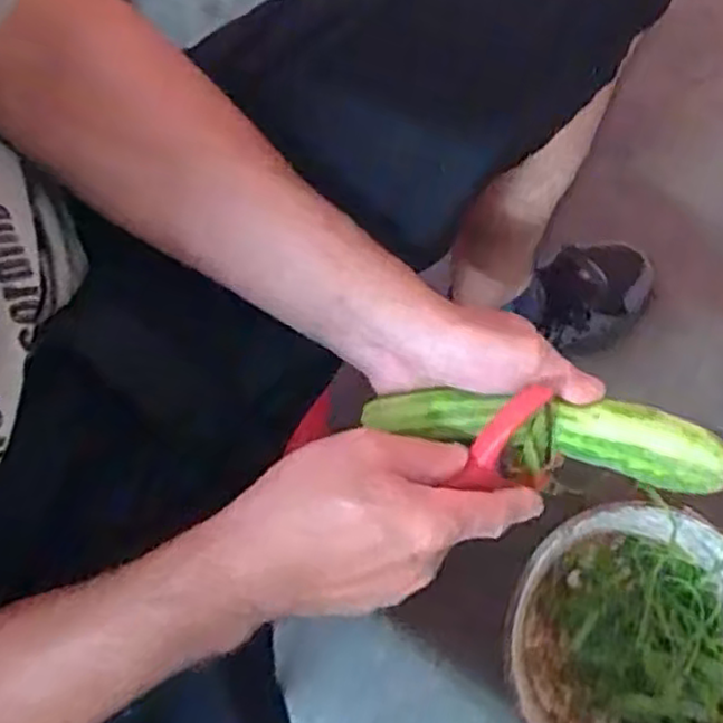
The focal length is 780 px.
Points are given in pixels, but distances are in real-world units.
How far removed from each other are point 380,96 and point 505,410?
185 millimetres

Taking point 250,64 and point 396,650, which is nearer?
point 250,64

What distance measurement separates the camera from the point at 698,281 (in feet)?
2.69

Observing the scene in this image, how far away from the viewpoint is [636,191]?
86.8cm

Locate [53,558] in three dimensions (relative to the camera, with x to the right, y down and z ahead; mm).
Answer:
(-141, 87, 417)

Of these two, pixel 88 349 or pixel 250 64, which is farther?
pixel 250 64

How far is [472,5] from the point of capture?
1.279 feet

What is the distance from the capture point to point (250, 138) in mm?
400

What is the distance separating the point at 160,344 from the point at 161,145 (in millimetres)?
97

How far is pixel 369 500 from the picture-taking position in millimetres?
360

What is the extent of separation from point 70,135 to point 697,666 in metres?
0.65

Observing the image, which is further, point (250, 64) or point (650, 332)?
point (650, 332)

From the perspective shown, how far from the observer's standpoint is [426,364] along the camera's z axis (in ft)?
1.35

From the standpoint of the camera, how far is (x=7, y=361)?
34.7 cm

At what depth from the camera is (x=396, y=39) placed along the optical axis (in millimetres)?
403

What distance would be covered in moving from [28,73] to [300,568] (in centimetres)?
25.3

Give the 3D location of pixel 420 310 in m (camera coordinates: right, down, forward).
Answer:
(0.032, -0.028, 0.405)

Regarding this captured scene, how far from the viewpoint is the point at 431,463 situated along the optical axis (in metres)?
0.40

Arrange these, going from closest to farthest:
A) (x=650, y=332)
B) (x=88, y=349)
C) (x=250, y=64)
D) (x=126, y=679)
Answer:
1. (x=126, y=679)
2. (x=88, y=349)
3. (x=250, y=64)
4. (x=650, y=332)

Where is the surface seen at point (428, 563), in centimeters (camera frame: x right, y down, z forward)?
(3.4, 9.1, 38.6)

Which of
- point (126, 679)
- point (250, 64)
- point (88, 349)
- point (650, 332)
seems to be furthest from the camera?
point (650, 332)

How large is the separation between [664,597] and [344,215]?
1.654ft

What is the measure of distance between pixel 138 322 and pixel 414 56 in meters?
0.20
